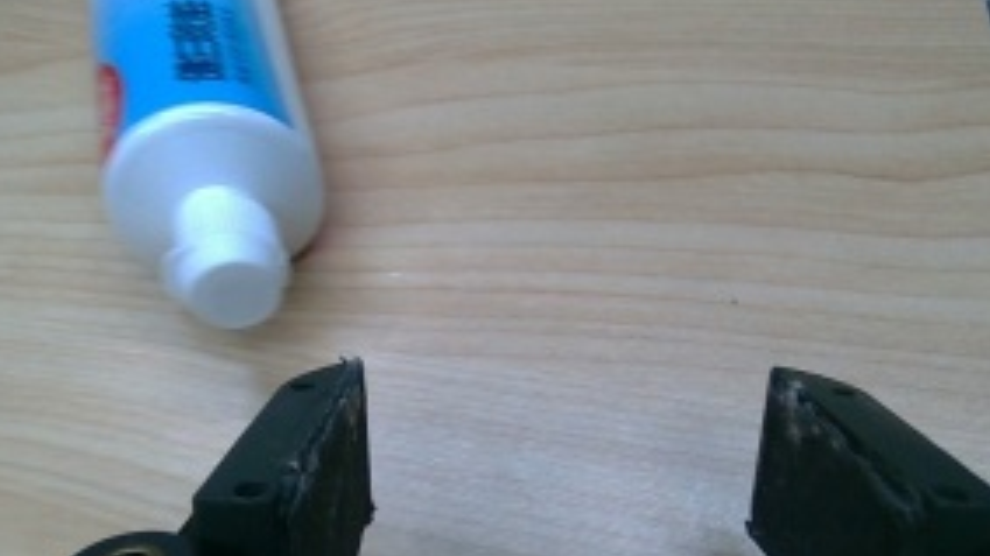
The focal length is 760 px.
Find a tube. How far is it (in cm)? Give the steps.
Location: (197, 117)
Endpoints: (107, 156), (313, 142)
Apparent size = √((313 − 107)² + (156 − 142)²) = 206 px
Real size ≈ 3.4 cm
Distance = focal length × real size ÷ apparent size = 760 × 3.4 ÷ 206 = 12.5 cm
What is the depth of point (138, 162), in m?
0.125
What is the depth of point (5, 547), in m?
0.129
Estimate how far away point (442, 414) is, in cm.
13.7
